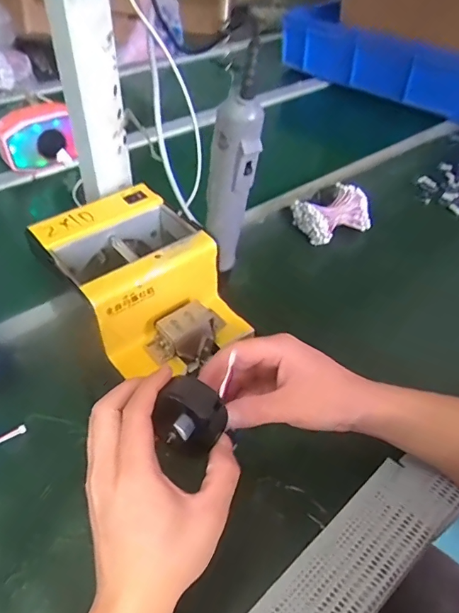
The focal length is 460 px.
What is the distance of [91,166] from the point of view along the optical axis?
45.5 cm

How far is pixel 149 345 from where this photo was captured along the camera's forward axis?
0.40m

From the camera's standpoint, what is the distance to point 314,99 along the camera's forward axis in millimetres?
1090

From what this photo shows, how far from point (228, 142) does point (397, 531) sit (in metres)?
0.33

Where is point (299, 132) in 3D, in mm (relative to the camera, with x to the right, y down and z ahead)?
(197, -486, 1276)

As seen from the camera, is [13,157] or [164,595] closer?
[164,595]

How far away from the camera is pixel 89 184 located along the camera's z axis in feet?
1.55

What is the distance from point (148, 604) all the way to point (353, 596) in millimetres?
163

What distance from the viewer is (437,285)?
0.76 meters

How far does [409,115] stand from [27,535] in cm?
107.5

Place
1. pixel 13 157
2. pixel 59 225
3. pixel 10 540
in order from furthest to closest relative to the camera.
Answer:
pixel 13 157 > pixel 59 225 > pixel 10 540

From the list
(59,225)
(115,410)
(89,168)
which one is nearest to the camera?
(115,410)

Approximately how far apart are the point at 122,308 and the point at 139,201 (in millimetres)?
127

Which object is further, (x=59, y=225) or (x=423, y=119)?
(x=423, y=119)

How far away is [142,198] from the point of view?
1.461ft

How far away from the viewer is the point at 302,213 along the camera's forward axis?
0.63 m

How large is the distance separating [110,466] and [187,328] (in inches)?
5.51

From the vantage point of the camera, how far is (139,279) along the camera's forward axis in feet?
1.20

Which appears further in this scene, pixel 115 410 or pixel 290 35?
pixel 290 35

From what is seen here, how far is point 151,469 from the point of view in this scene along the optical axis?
10.66 inches

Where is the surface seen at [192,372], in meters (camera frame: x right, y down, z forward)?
(-0.032, 0.057, 0.391)

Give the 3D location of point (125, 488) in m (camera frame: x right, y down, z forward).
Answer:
(-0.060, 0.105, 0.264)

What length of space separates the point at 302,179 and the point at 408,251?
82.0 cm
